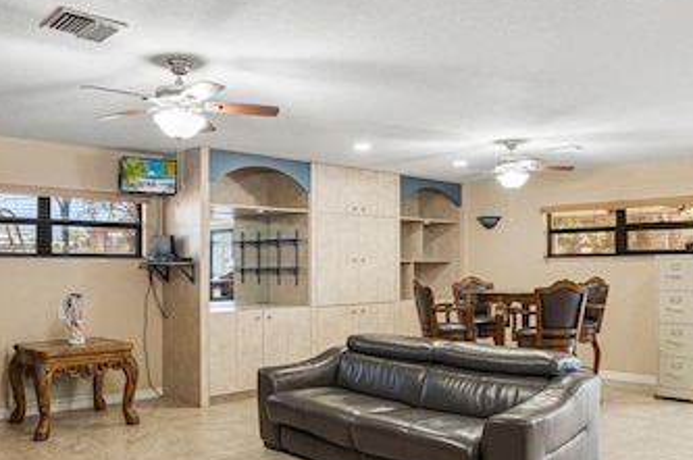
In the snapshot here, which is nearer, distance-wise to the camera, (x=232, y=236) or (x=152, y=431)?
(x=152, y=431)

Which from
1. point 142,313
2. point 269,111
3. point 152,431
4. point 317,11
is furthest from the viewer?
point 142,313

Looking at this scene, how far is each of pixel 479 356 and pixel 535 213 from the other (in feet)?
14.2

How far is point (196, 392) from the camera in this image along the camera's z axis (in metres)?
6.03

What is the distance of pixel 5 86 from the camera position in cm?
410

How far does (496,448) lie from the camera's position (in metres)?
3.13

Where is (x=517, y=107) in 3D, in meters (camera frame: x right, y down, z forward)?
(1.23, -0.88, 4.66)

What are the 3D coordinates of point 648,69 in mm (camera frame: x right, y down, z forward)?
(1757, -926, 3763)

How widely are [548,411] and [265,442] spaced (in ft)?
7.08

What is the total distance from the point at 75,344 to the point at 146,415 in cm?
90

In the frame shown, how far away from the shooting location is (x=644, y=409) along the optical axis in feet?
19.0

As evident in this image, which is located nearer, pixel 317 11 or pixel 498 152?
pixel 317 11

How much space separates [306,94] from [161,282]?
10.2ft

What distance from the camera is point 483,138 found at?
5.81m

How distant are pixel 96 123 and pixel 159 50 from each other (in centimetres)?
201

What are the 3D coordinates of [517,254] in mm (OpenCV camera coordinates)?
(2181, 328, 8167)

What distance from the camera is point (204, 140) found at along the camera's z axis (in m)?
5.89

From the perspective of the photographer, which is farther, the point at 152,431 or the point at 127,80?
the point at 152,431

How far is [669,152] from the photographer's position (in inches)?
257

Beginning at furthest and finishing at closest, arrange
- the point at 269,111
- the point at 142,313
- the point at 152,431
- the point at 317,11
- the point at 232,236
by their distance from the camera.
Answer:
the point at 232,236
the point at 142,313
the point at 152,431
the point at 269,111
the point at 317,11

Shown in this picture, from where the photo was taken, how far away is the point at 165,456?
4.43 meters

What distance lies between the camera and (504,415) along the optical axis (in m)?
3.23

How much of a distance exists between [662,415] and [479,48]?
391 cm
